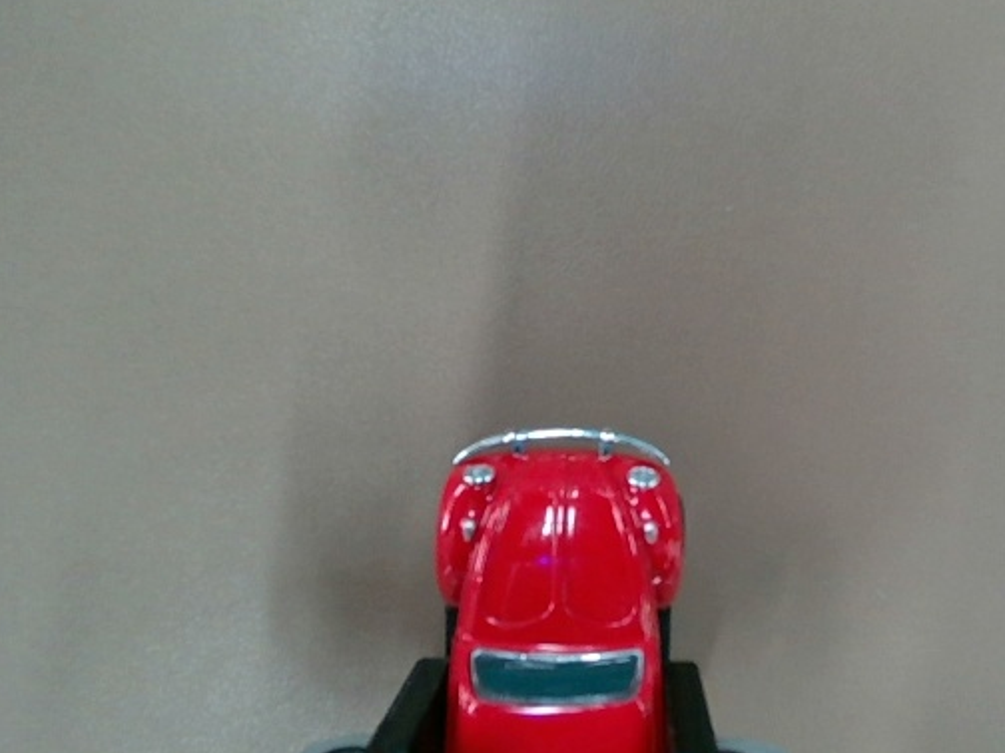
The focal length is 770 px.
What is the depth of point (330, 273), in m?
0.153
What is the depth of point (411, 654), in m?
0.157
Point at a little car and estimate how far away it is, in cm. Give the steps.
Location: (559, 524)
Edges: (449, 663), (661, 663)
Size in the image = 661 - 449 = 212 px
True size ≈ 3.6 cm
Depth = focal length × true size / size in the image = 770 × 3.6 / 212 = 13.1 cm
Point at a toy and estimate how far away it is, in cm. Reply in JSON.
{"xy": [563, 734], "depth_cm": 12.5}
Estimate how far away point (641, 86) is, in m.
0.162
